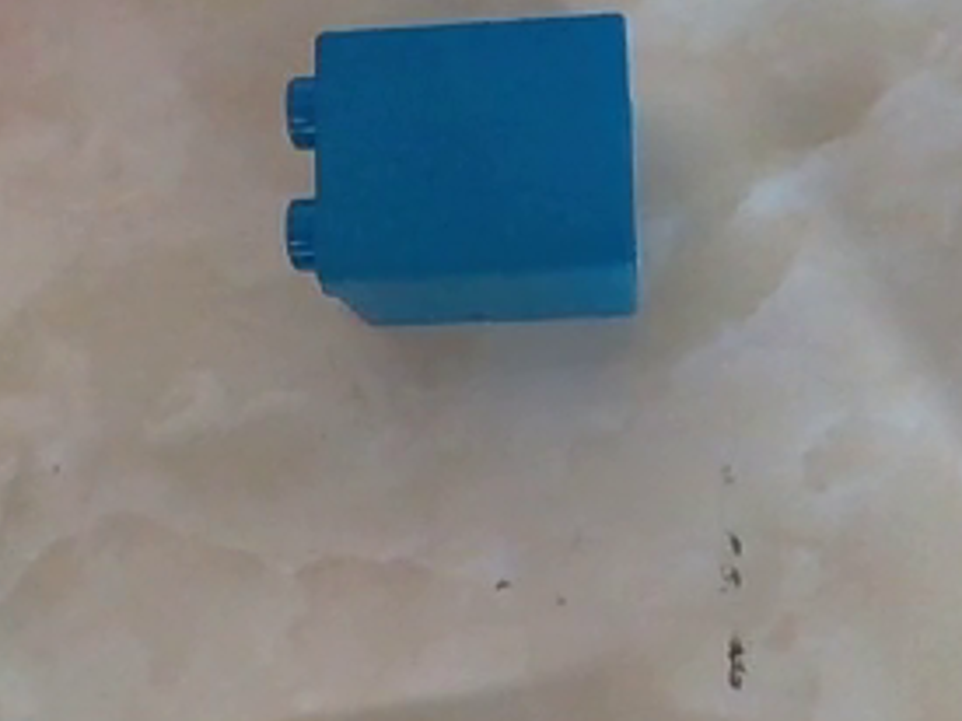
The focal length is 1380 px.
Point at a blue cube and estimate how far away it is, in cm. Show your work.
Pixel: (474, 166)
Opposite edges: (313, 177), (635, 165)
Size in the image = √((635 - 313)² + (177 - 165)²) = 322 px
Physical size ≈ 3.9 cm
Distance from the camera = focal length · physical size / size in the image = 1380 · 3.9 / 322 = 16.7 cm
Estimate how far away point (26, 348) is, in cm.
20.4
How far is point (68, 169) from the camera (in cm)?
20.7
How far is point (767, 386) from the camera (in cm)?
19.1
